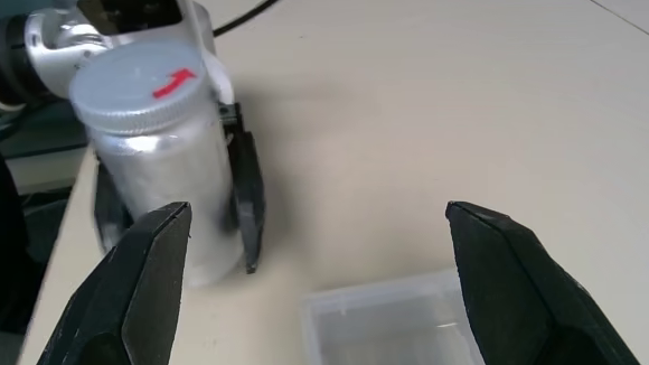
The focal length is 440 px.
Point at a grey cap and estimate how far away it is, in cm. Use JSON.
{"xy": [138, 86], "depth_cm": 16.1}
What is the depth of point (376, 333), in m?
0.254
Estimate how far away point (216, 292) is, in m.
0.298
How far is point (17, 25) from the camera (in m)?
0.244
